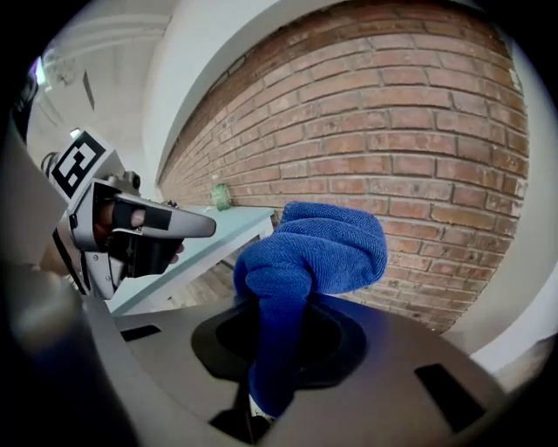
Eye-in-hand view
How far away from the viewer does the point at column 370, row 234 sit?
8.3 centimetres
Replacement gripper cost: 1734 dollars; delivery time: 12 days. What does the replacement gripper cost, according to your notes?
1734 dollars
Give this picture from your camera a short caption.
Gripper holding a blue cloth near a brick wall
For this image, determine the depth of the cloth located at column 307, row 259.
8.0 centimetres
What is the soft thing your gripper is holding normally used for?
It looks like a towel or cloth, which is normally used for drying or wiping things.
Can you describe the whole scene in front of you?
A bunched-up blue cloth is held at the gripper in the foreground, with a curved-looking brick wall behind it. On the left, a hand holds another gripper-like device with a black and white square marker, near a pale tabletop with a small green object on it. The view is strongly distorted by a wide-angle lens.
